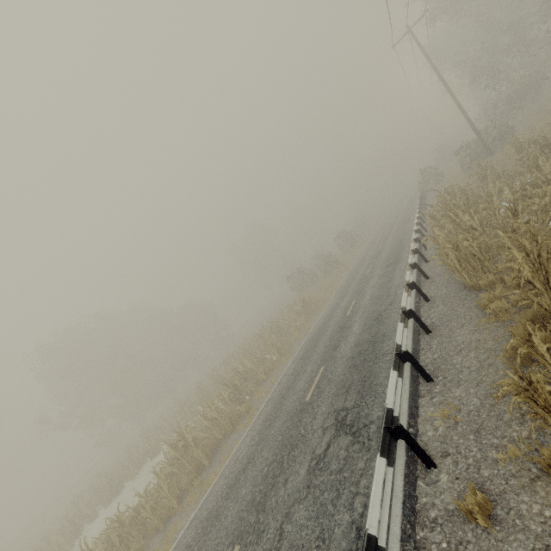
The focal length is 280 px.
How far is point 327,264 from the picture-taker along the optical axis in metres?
34.7

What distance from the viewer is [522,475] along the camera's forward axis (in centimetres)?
352

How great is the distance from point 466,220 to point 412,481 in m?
8.56

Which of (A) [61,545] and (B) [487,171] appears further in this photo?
(A) [61,545]

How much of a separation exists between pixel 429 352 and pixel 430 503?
3693 millimetres

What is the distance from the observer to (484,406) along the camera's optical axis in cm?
469

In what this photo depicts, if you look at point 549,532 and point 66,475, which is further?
point 66,475

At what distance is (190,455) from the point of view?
12.0 metres

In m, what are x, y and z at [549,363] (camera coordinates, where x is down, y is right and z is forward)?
(1.25, 3.88, 3.90)

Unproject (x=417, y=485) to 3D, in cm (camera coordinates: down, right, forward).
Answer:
(330, 223, 432)

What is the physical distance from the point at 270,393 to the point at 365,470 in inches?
319

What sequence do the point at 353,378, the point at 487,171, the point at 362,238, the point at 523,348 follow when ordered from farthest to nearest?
the point at 362,238 > the point at 487,171 > the point at 353,378 > the point at 523,348

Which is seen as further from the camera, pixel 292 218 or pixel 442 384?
pixel 292 218

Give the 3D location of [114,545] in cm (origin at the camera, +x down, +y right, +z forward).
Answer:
(983, -585, 1003)

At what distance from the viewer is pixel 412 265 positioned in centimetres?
1108

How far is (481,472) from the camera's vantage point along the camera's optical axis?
3887 mm

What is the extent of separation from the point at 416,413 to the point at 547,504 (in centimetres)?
245

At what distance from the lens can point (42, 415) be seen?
105 feet

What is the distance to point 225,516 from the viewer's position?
22.8ft

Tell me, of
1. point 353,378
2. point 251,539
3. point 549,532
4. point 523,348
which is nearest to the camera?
point 549,532
